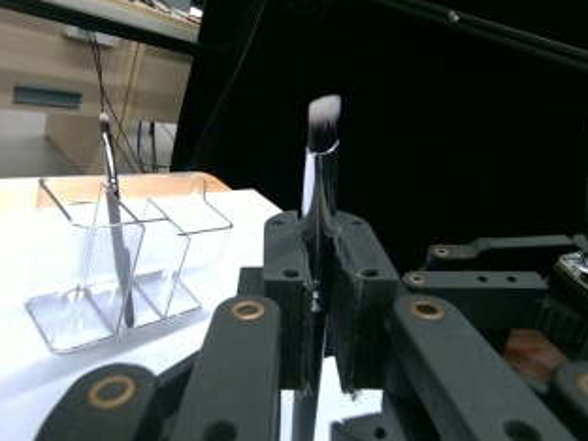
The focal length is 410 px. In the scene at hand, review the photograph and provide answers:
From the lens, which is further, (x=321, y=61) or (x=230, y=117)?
(x=230, y=117)

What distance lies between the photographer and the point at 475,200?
3.551ft

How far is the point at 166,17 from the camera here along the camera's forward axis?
1367 millimetres

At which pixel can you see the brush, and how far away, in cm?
[323,176], 8.6 cm

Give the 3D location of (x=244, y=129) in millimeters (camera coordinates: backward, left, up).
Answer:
(-1466, 182, 329)

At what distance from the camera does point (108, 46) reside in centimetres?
138.2

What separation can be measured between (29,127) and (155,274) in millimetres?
2062

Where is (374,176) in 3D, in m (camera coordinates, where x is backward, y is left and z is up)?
(-1.234, -0.236, 0.132)

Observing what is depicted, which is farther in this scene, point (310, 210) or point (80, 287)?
point (80, 287)

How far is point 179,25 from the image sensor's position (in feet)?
4.440

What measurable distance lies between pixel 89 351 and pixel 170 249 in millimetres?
88

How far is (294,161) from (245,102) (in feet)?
0.883

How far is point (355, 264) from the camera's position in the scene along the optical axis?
8.3cm

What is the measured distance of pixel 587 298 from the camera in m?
0.140

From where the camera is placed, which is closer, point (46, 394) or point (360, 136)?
point (46, 394)

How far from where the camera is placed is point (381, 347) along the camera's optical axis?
0.266 ft

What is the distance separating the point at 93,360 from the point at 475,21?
1.091 meters

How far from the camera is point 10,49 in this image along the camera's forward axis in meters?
1.180
